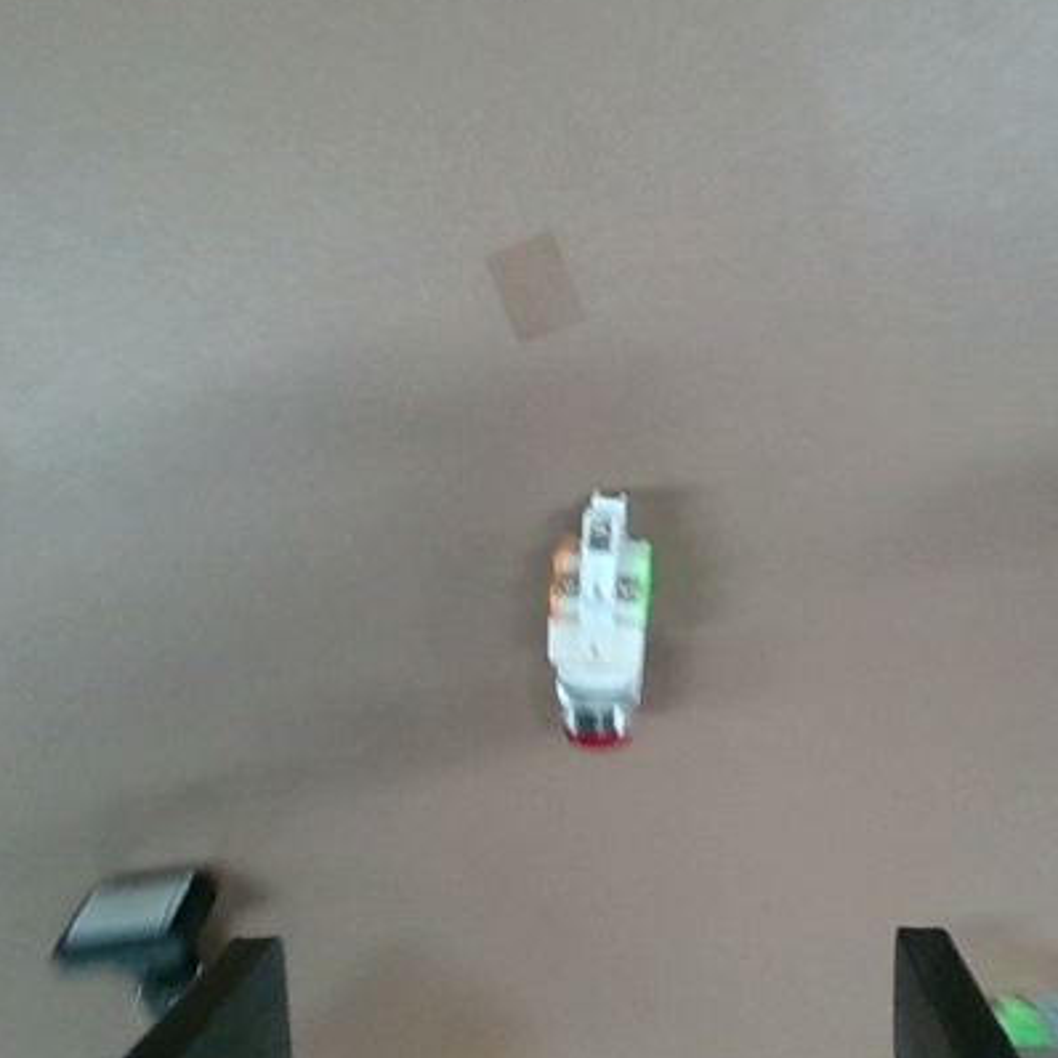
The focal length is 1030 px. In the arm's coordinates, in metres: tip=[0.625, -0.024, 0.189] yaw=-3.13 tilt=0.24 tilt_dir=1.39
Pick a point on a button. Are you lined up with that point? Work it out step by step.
Button: at (599, 623)
Going straight down, the gripper lands at: (658, 563)
Offset right in the picture ~ -0.017 m
Offset up in the picture ~ -0.010 m
Picture right, in the arm's axes = (cos(yaw), sin(yaw)) = (cos(-3.13), sin(-3.13)) = (-1.000, -0.012)
Picture up, in the arm's axes = (-sin(yaw), cos(yaw)) = (0.012, -1.000)
Move = offset right * picture right + offset up * picture up = -0.017 * (-1.000, -0.012) + (-0.010) * (0.012, -1.000) = (0.017, 0.010) m
New position = tip + move = (0.625, -0.024) + (0.017, 0.010) = (0.642, -0.014) m
Distance to move = sqrt(0.017**2 + 0.010**2) = 0.01972 m
Lined up (within 0.02 m)? 0.01972 < 0.02, so yes
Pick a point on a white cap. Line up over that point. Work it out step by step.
White cap: at (136, 915)
Going straight down, the gripper lands at: (658, 563)
Offset right in the picture ~ -0.198 m
Offset up in the picture ~ -0.131 m
Picture right, in the arm's axes = (cos(yaw), sin(yaw)) = (cos(-3.13), sin(-3.13)) = (-1.000, -0.012)
Picture up, in the arm's axes = (-sin(yaw), cos(yaw)) = (0.012, -1.000)
Move = offset right * picture right + offset up * picture up = -0.198 * (-1.000, -0.012) + (-0.131) * (0.012, -1.000) = (0.196, 0.133) m
New position = tip + move = (0.625, -0.024) + (0.196, 0.133) = (0.821, 0.109) m
Distance to move = sqrt(0.196**2 + 0.133**2) = 0.237 m
Already lined up (within 0.02 m)? 0.237 >= 0.02, so no
